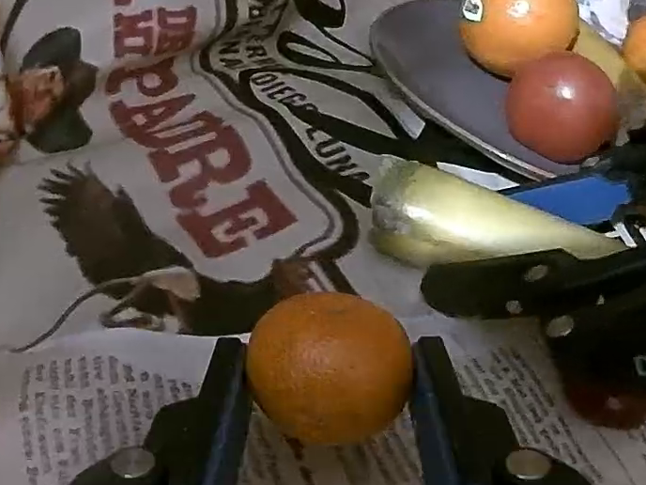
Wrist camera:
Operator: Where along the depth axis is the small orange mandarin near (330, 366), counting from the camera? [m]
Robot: Looks like 0.102 m.
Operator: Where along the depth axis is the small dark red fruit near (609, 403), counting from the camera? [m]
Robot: Looks like 0.147 m.
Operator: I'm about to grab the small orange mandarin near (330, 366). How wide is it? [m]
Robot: Best guess: 0.032 m.
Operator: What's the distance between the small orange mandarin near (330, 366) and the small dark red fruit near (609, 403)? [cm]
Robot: ~9.7 cm
